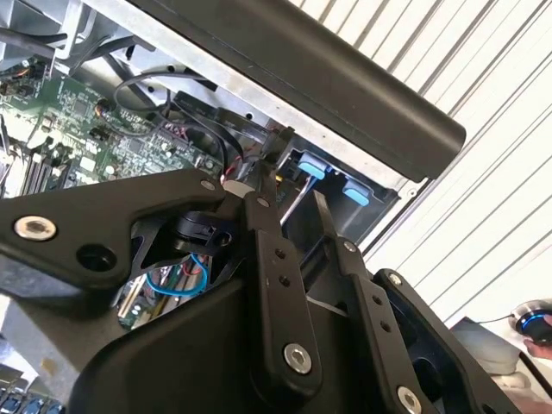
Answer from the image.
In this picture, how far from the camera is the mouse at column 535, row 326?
45.8 cm
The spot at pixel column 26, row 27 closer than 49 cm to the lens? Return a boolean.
True
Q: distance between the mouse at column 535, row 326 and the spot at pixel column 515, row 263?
11.7 cm
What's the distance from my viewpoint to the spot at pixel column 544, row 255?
41.0 cm
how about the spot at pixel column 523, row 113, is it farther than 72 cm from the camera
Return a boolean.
False
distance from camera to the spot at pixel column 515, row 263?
41.6 cm
